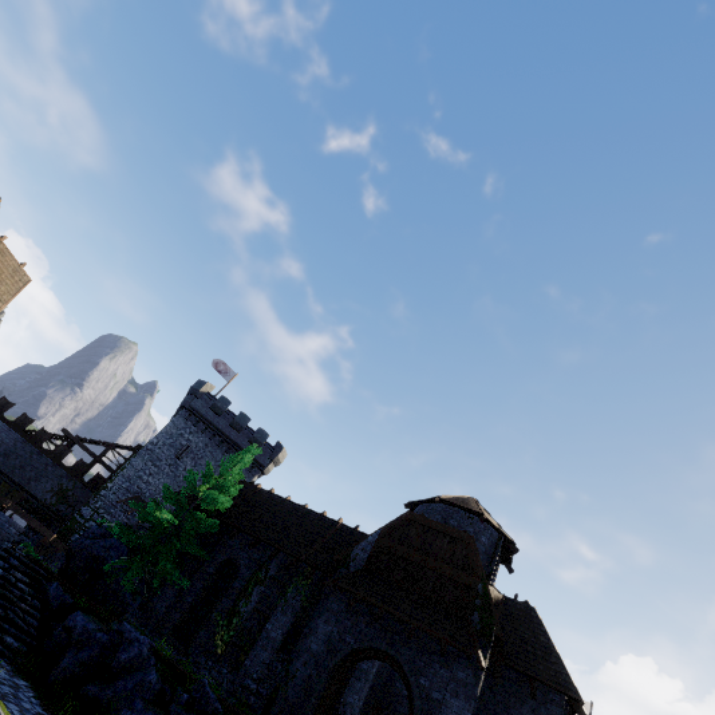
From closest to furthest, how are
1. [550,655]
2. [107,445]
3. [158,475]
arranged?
[550,655], [158,475], [107,445]

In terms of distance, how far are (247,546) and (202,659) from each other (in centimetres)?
501

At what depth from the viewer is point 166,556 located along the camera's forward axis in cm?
2021

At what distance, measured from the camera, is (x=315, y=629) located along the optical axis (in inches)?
648

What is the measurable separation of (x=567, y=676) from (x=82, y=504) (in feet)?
124

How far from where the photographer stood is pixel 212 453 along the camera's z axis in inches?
1656

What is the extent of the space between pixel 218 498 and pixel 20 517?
65.2 feet

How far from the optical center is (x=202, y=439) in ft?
138

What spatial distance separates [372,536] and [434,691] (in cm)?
582

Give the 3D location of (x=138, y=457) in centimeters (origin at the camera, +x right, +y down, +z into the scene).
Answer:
(-1942, 892, 3883)

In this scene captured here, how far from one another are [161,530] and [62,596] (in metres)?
4.79

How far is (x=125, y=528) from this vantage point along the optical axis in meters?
20.5

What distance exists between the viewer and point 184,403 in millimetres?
42308

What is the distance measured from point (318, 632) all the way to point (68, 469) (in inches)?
1270

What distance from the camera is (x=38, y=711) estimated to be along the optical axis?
10485mm

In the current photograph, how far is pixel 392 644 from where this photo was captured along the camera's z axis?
15691 mm

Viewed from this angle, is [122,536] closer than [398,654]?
No

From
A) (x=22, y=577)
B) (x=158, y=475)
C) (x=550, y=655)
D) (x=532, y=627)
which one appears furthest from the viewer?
(x=158, y=475)

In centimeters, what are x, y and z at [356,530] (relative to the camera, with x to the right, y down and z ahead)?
(-2, 964, 2393)

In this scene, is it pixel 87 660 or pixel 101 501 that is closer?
pixel 87 660

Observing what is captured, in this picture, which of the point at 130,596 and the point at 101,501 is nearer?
the point at 130,596

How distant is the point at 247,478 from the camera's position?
42764 millimetres

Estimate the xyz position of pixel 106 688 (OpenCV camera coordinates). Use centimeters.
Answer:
(-695, 921, 1226)
